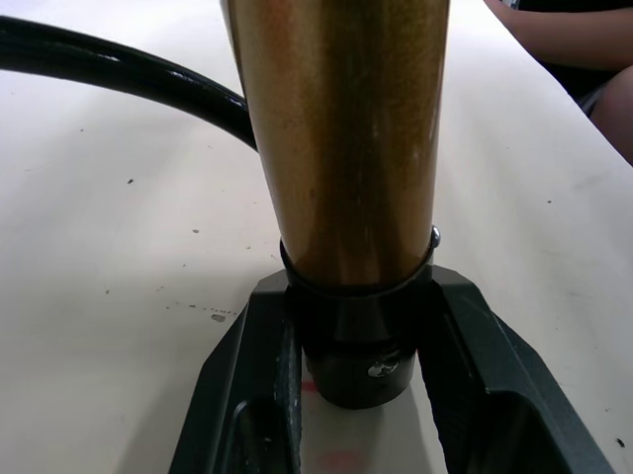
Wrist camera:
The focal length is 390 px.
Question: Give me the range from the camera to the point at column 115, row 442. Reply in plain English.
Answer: Looks like 0.084 meters.

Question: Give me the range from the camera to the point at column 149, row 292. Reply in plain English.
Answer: Looks like 0.113 meters.

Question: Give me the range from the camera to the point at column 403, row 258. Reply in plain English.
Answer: Looks like 0.064 meters.

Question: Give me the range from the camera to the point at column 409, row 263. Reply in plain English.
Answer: Looks like 0.066 meters.

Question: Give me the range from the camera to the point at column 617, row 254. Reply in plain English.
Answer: Looks like 0.126 meters.

